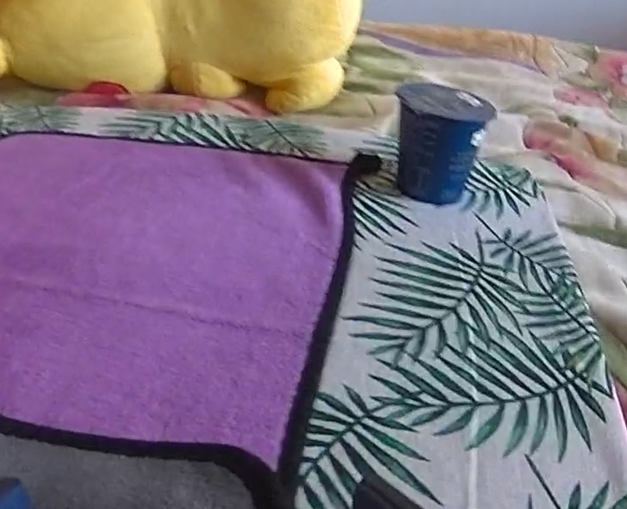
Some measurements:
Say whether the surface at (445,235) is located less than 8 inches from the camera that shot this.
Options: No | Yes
No
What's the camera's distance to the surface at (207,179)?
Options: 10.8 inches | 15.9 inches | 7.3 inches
15.9 inches
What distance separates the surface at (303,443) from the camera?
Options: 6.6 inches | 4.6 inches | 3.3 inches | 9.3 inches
9.3 inches
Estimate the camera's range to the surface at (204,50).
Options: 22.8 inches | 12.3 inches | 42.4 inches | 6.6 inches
22.8 inches
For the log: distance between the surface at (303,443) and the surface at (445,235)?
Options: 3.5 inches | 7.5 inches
7.5 inches
